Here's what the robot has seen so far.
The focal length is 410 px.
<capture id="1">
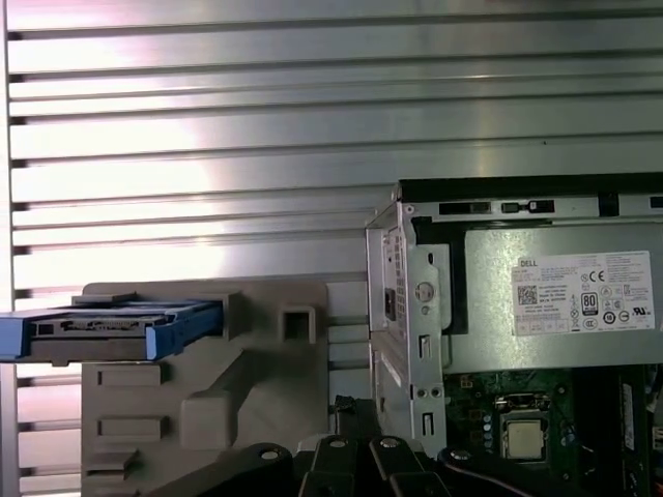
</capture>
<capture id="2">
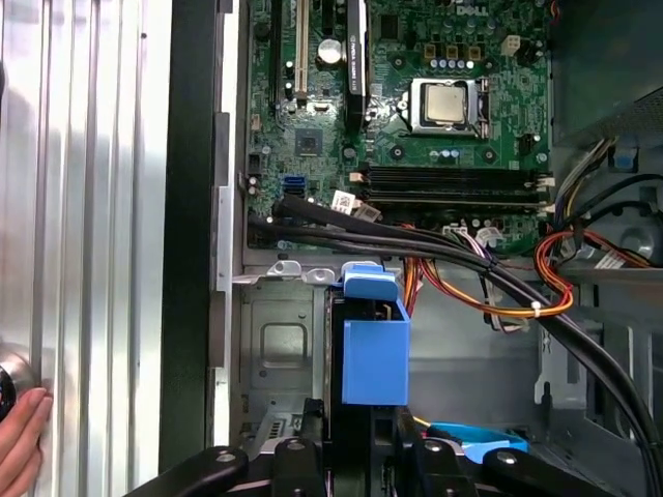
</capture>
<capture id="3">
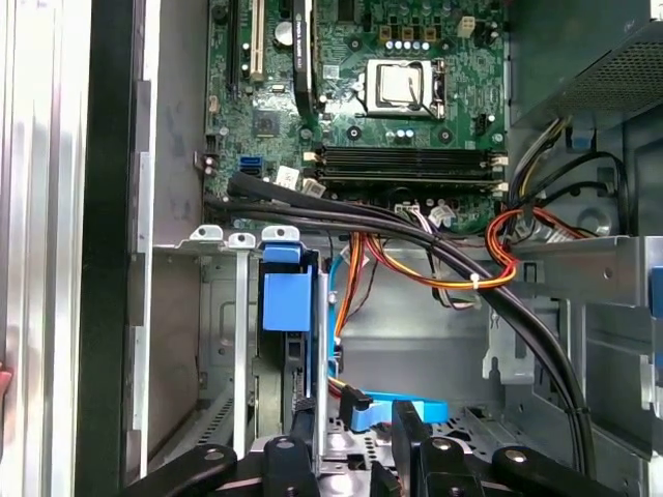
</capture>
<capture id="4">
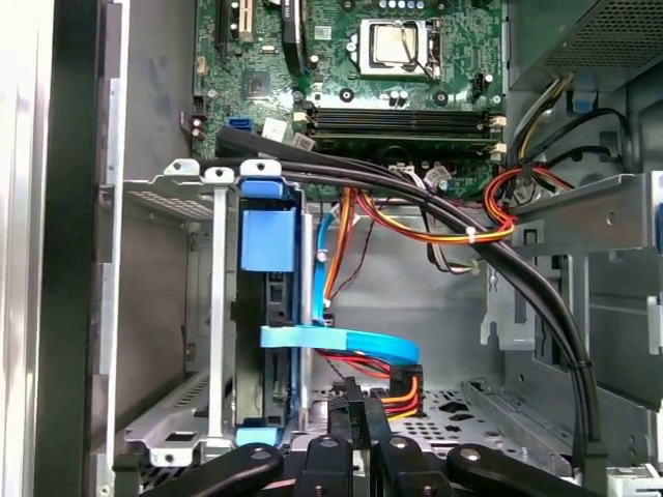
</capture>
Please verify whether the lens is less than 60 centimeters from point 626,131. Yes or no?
Yes.

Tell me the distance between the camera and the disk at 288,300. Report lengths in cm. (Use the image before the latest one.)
18.8 centimeters.

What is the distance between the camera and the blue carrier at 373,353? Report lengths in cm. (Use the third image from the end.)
12.3 centimeters.

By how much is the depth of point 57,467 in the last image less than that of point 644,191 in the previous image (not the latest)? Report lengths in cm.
17.0 centimeters.

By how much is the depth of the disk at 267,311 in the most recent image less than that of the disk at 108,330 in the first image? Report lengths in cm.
3.6 centimeters.

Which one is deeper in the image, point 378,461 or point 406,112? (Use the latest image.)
Point 406,112.

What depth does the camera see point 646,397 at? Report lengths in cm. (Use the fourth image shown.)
18.3 centimeters.

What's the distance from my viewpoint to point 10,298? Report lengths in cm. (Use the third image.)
34.1 centimeters.

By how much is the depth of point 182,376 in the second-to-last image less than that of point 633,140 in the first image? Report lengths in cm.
9.8 centimeters.

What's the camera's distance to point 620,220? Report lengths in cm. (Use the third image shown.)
34.0 centimeters.

